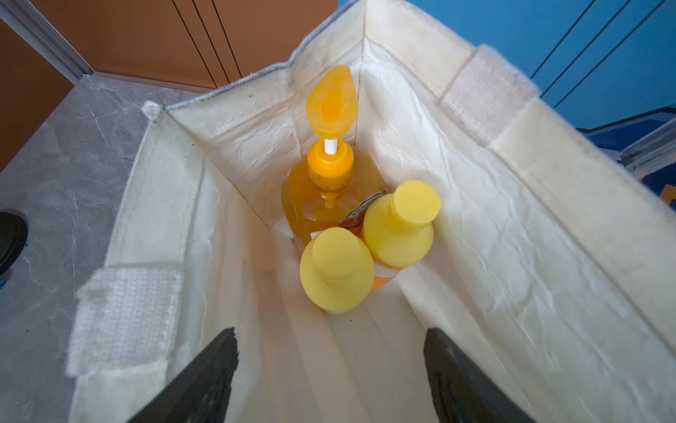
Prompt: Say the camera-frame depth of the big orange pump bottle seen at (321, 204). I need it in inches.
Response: 7.8 in

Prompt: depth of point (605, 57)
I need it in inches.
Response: 13.4 in

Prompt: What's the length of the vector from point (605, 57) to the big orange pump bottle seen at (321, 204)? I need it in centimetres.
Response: 47.4 cm

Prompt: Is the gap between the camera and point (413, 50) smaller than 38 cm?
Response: Yep

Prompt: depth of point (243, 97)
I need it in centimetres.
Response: 13.8 cm

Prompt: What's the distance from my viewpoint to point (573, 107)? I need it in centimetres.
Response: 41.1 cm

